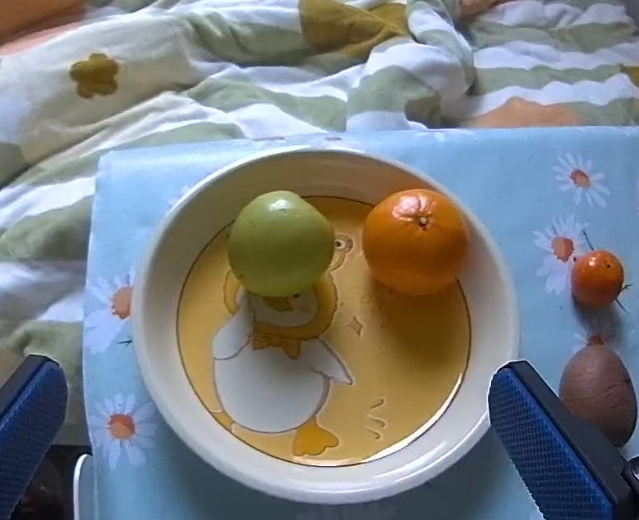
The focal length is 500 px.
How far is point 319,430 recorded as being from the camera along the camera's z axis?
0.244 m

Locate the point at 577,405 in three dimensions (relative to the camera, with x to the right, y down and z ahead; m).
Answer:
(0.141, 0.081, 0.241)

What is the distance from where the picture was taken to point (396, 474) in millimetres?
213

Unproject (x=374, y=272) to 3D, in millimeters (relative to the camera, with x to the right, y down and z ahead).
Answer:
(29, 7, 269)

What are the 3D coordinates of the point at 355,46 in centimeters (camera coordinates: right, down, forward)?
(5.4, -30.1, 66.9)

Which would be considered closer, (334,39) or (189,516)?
(189,516)

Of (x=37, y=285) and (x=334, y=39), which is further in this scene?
(x=334, y=39)

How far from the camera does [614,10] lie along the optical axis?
81.8cm

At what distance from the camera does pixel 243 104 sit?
0.592m

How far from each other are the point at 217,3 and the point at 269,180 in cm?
51.6

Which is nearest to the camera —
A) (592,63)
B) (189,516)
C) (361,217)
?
(189,516)

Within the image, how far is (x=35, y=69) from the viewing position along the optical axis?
0.547 metres

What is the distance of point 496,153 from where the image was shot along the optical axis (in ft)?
1.194

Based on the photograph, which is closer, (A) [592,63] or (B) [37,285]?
(B) [37,285]

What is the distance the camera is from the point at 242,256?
0.810 feet

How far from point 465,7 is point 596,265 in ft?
2.176

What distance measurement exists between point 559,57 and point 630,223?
55.3 centimetres

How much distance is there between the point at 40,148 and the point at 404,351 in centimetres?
51.3

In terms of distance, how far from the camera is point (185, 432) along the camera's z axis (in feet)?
0.678

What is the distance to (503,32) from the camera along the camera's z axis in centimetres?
79.2

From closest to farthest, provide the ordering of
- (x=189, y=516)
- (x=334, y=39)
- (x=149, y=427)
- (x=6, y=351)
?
(x=189, y=516)
(x=149, y=427)
(x=6, y=351)
(x=334, y=39)

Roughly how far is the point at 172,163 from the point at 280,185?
0.276ft

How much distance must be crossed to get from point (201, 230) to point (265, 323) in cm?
6.4
